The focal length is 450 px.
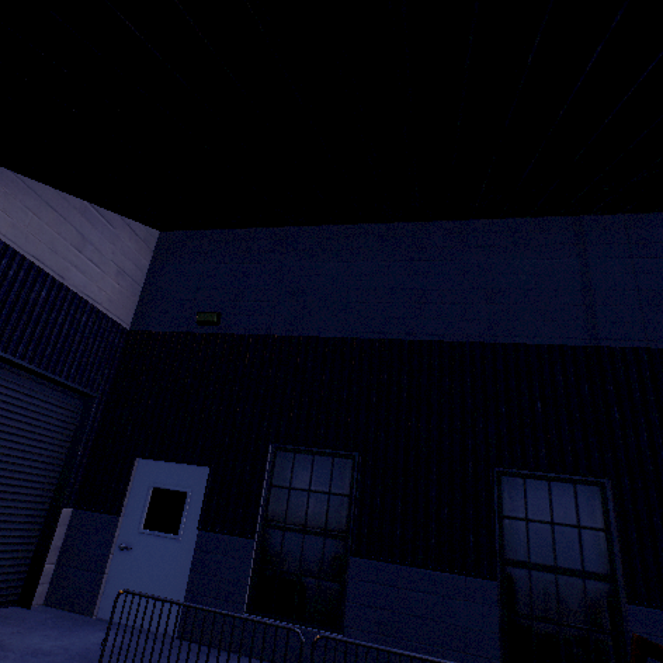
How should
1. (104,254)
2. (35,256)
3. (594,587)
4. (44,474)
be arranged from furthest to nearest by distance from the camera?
(104,254) > (44,474) > (35,256) > (594,587)

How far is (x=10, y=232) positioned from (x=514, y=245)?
328 inches

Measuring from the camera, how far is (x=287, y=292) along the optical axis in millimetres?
8806

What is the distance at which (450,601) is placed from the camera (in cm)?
636

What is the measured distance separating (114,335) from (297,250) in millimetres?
4059

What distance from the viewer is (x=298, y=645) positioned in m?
6.43

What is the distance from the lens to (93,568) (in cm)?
730

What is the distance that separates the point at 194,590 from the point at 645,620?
608cm

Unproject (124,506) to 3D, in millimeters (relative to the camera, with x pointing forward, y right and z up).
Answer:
(7672, -3660, -3056)

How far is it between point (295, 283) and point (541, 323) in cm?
439

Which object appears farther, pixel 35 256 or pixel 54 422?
pixel 54 422

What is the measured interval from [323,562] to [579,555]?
353 cm

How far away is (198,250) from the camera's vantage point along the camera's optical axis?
965 centimetres

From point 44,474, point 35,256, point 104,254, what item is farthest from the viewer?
point 104,254

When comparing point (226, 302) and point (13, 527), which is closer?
point (13, 527)

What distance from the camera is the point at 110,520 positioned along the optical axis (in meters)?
7.58

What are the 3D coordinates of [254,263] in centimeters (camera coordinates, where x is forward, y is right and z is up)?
(924, -163, 144)

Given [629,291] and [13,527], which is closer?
[13,527]

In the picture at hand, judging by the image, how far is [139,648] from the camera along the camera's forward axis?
6.01 meters

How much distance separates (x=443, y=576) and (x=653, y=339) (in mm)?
4778

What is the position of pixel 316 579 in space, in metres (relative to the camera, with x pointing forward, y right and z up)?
(6.85, -0.26, -3.72)

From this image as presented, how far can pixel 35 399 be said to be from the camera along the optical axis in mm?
7101

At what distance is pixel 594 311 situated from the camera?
7.64 metres
